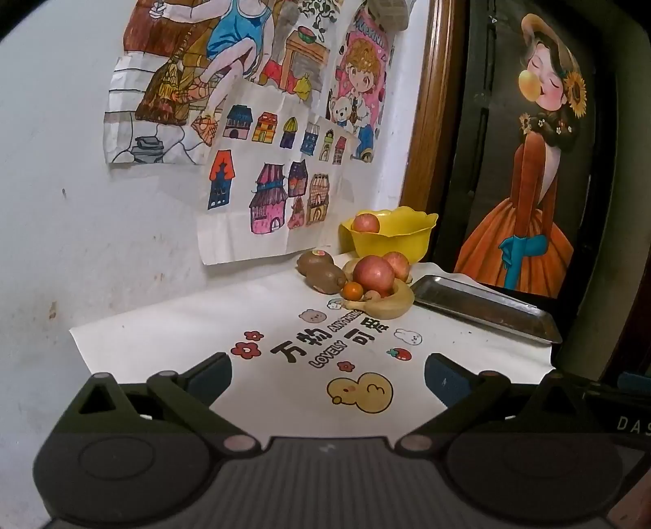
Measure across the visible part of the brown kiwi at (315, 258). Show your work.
True size: about 6.0 cm
Endpoints: (297, 267), (328, 253)
Apparent size = sqrt((328 - 297)^2 + (267 - 253)^2) = 34 px
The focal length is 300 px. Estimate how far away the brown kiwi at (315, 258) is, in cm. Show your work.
Depth = focal length * true size / apparent size = 300 * 6.0 / 34 = 52.9 cm
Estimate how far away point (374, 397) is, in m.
0.271
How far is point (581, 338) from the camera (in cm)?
119.2
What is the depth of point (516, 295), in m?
1.072
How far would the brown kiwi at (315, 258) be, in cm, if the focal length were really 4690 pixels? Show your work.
Depth = focal length * true size / apparent size = 4690 * 6.0 / 34 = 827.6 cm
